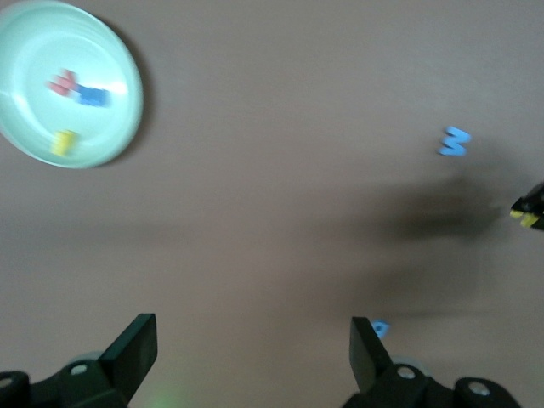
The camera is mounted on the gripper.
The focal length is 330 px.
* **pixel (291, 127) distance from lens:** 0.455 m
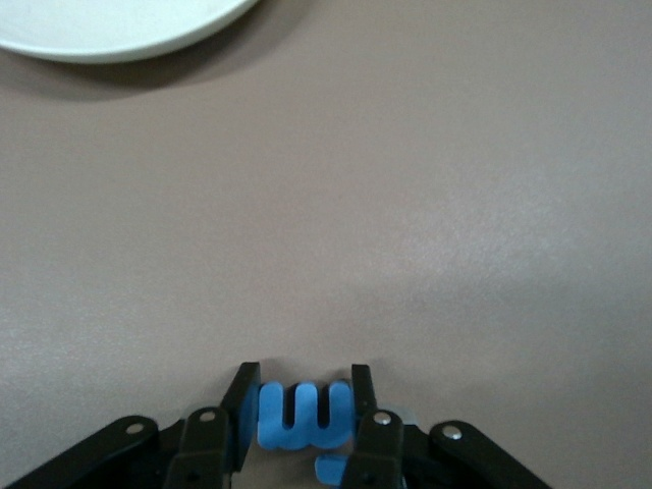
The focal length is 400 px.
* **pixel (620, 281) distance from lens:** 0.183 m
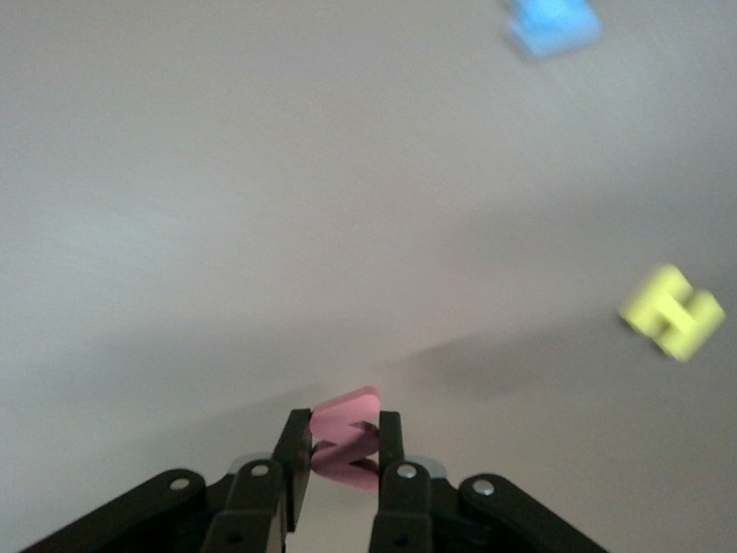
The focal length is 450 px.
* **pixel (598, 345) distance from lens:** 0.222 m
